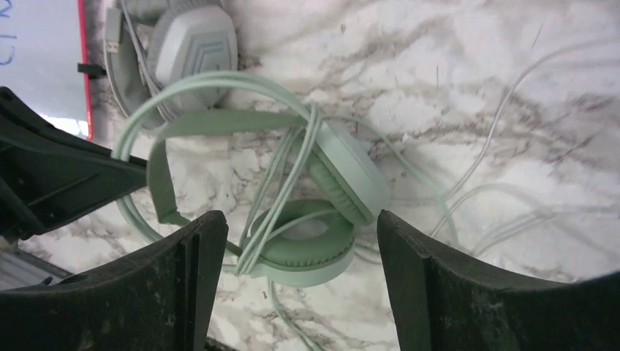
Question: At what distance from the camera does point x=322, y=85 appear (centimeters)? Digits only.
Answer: 35.0

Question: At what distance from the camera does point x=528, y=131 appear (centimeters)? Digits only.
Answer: 27.6

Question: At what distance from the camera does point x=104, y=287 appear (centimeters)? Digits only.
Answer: 6.5

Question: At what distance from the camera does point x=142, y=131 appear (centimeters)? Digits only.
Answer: 47.0

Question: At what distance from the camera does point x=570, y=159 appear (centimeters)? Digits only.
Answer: 26.6

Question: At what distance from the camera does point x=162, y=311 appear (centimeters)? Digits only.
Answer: 8.6

